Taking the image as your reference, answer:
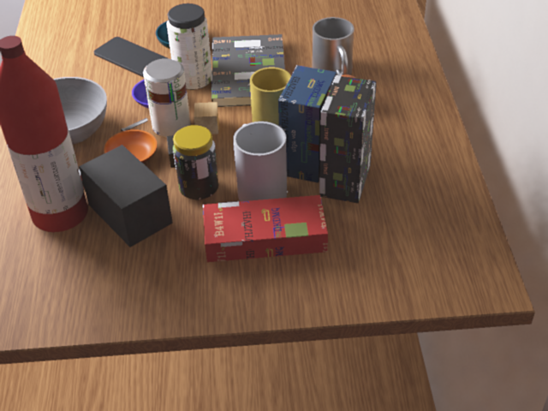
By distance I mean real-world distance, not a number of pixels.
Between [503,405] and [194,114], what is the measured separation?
759 millimetres

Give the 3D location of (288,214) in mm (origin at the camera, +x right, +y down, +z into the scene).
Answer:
(21, 13, 1212)

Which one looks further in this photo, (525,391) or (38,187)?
(525,391)

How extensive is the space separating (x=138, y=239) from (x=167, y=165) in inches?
6.91

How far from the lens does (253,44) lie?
61.84 inches

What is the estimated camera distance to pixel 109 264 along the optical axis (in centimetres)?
120.4

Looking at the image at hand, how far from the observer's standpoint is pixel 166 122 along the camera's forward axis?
1380mm

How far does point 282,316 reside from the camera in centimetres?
112.7

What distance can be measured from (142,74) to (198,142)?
1.186 feet

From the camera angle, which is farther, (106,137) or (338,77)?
(106,137)

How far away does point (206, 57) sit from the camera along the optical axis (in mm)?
1470

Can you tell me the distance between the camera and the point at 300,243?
119.0 cm

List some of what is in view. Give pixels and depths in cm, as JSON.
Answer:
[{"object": "bottle", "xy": [39, 141], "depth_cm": 113.3}, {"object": "phone", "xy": [127, 55], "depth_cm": 157.6}]

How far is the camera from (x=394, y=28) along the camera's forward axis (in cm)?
163.2

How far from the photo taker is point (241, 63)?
5.003 feet

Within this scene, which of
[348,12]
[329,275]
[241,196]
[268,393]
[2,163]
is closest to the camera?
[329,275]

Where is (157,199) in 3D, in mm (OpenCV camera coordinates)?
(-171, -9, 1207)

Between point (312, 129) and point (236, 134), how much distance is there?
0.115 metres
